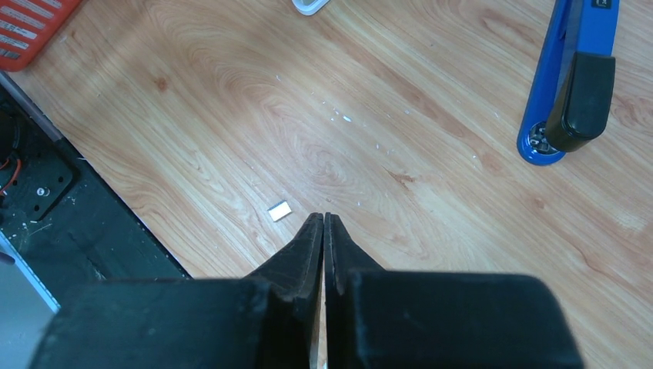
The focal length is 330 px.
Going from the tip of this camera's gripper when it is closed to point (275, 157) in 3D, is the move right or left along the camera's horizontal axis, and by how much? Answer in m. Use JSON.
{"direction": "left", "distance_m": 0.039}

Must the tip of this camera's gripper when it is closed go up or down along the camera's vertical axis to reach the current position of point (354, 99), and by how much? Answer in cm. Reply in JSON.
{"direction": "up", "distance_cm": 9.5}

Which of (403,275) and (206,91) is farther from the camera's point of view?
(206,91)

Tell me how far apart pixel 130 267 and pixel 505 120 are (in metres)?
0.376

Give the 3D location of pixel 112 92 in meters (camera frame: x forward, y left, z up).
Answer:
(0.352, 0.227, 0.097)

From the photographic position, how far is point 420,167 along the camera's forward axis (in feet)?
0.949

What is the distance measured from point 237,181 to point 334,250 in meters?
0.237

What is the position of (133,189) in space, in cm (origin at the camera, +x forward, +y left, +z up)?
(33.7, 19.5, -0.7)

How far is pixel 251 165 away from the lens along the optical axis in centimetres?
31.7

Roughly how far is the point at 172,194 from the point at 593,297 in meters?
0.379

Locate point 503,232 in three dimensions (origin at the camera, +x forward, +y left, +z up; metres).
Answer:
(0.273, -0.150, -0.042)

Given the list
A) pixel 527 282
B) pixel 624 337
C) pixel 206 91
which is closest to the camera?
pixel 527 282

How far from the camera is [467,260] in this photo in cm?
27.6

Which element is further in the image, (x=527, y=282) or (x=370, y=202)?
(x=370, y=202)

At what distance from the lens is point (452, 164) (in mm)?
285

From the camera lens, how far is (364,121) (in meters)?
0.301

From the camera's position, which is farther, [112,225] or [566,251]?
[112,225]

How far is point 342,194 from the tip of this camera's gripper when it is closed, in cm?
15.2

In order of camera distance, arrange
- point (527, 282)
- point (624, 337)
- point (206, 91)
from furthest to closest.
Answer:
1. point (206, 91)
2. point (624, 337)
3. point (527, 282)

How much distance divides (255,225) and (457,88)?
0.221m

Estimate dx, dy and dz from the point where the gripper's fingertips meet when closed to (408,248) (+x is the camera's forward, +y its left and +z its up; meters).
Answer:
(0.136, -0.080, -0.039)

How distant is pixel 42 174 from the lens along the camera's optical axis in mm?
345

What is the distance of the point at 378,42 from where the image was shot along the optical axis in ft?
1.002

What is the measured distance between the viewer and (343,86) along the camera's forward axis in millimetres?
308

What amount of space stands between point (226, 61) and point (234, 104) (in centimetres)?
4.7

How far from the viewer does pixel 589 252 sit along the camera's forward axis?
26.1 centimetres

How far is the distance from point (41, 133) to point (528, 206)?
1.602ft
